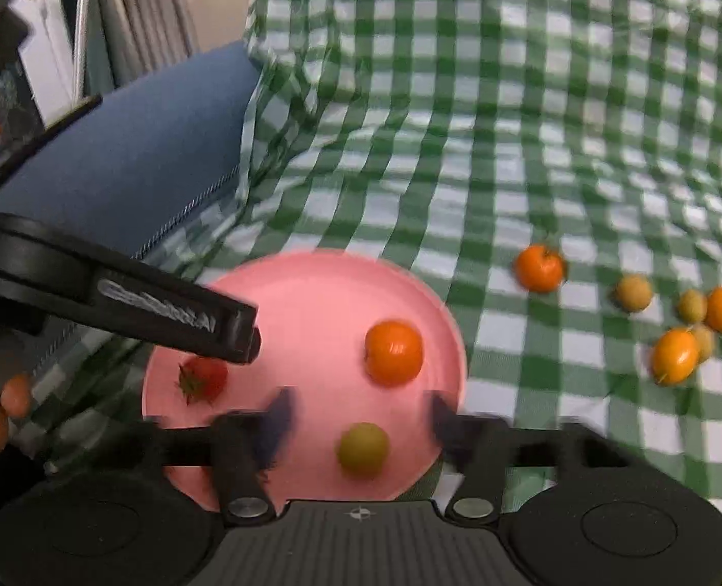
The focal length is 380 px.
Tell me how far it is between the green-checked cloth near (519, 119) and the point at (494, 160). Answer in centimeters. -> 10.8
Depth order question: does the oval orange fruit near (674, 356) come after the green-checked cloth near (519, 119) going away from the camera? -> no
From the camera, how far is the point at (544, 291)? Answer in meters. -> 0.269
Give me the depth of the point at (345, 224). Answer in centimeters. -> 35.1
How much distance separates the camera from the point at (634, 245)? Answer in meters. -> 0.289
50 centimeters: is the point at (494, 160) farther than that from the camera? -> no
